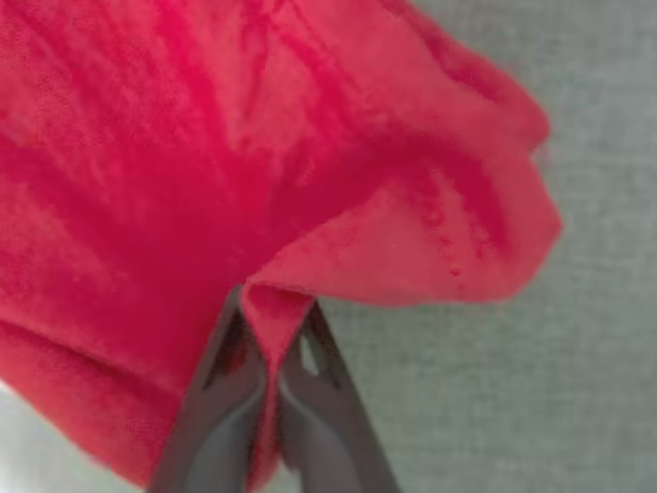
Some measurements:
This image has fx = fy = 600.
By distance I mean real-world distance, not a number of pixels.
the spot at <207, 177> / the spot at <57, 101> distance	33 millimetres
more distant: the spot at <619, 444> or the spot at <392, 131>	The spot at <619, 444>
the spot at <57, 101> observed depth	108 millimetres
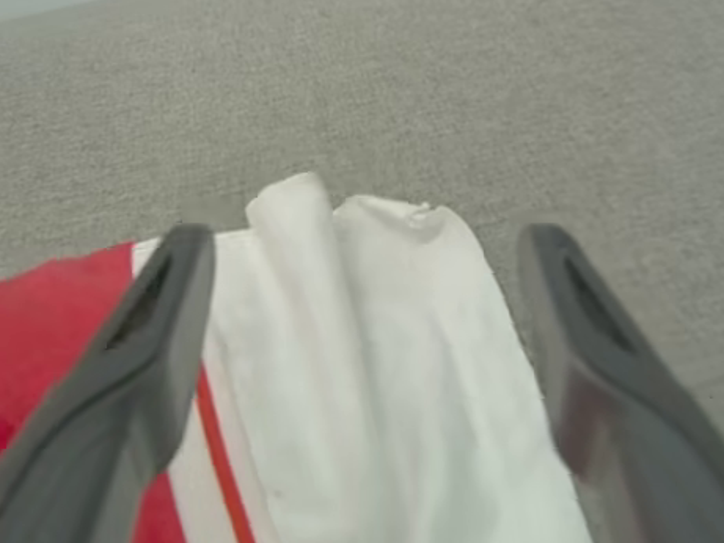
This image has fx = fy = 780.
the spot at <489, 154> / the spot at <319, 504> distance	125 millimetres
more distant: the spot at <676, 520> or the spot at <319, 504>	The spot at <319, 504>
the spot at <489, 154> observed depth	246 millimetres
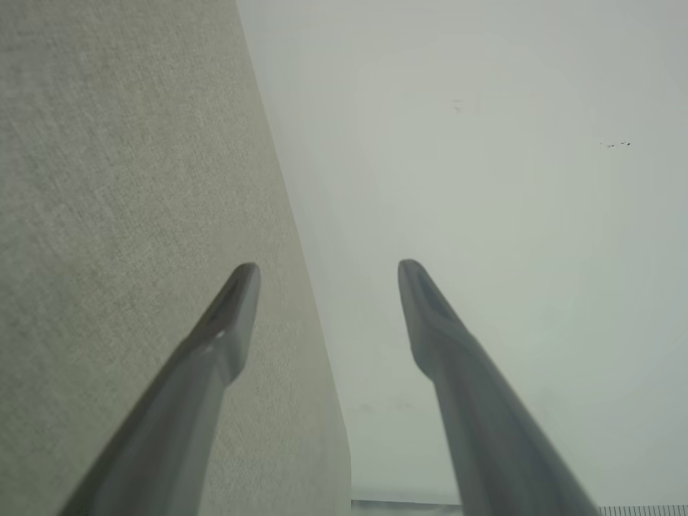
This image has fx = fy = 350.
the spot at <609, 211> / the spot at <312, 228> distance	551 millimetres
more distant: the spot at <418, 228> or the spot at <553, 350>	The spot at <553, 350>
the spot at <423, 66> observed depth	529 millimetres
